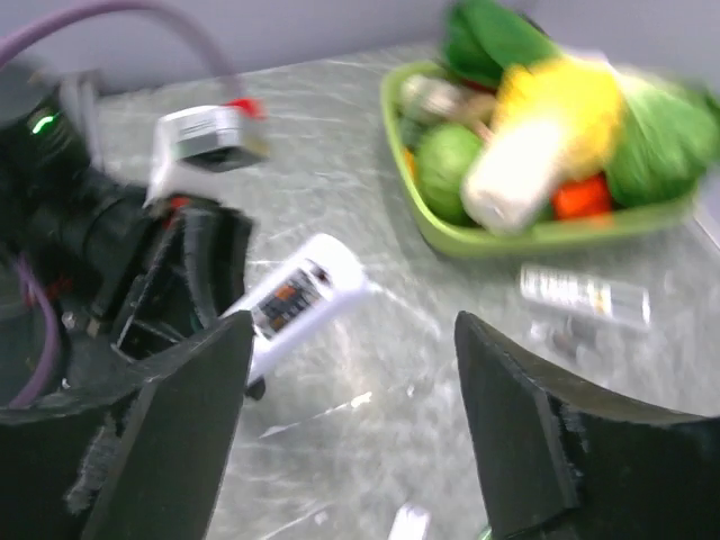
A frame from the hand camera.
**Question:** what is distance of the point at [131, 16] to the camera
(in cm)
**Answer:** That's 57.6 centimetres.

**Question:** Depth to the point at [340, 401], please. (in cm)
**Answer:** 44.1 centimetres, roughly.

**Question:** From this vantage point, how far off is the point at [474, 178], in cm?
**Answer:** It's roughly 43.8 centimetres from the lens.

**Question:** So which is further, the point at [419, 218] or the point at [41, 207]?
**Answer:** The point at [419, 218] is farther.

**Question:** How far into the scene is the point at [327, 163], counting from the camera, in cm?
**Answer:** Estimated at 58.7 centimetres.

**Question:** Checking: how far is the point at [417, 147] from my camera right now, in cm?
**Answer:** The depth is 52.4 centimetres.

